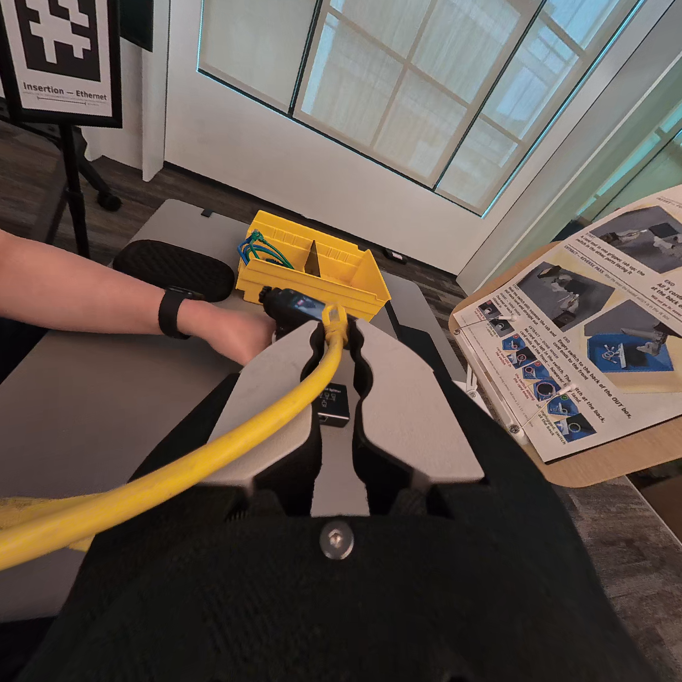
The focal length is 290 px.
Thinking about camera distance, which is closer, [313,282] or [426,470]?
[426,470]

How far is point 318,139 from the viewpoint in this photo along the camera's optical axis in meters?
2.500

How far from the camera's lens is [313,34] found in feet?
6.947

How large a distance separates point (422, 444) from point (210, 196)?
9.623 ft

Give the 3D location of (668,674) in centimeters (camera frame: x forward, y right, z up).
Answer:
(113.0, 129.4, -131.8)

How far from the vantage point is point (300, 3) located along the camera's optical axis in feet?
6.589

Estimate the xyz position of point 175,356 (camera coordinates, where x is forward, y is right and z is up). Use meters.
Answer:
(0.405, -0.235, -0.022)

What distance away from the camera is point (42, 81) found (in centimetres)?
59.3

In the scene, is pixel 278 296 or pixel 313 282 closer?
pixel 278 296

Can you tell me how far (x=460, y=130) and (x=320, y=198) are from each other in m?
1.433

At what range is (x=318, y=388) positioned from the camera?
87 mm

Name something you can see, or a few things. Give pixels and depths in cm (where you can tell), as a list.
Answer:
- grey table [92, 406]: 31.9 cm
- black wristband [171, 312]: 33.9 cm
- instruction sheet [575, 332]: 39.3 cm
- switch [334, 406]: 43.1 cm
- yellow cord [221, 443]
- yellow bin [354, 291]: 55.7 cm

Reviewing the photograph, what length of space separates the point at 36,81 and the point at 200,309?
71.2 cm

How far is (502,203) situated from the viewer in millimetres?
3127

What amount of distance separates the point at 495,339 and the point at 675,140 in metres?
4.585

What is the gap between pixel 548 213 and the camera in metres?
3.017

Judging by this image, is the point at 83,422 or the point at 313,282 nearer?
the point at 83,422

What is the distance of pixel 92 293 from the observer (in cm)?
32.7
